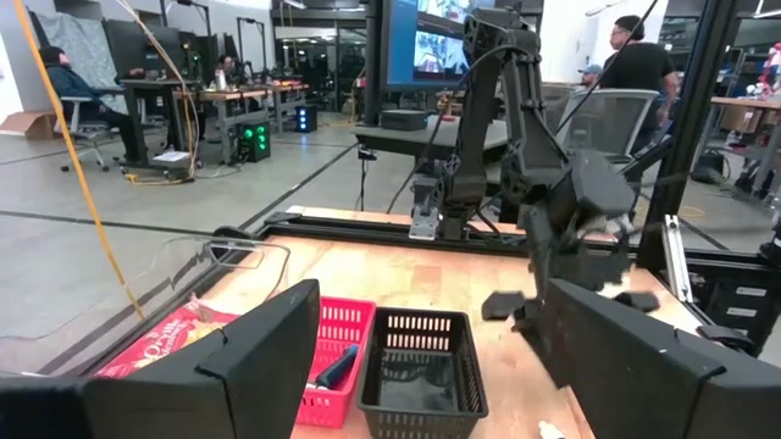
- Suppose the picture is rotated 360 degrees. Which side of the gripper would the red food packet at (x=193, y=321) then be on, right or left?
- left
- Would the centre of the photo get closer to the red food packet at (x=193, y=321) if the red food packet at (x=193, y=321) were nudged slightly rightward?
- yes
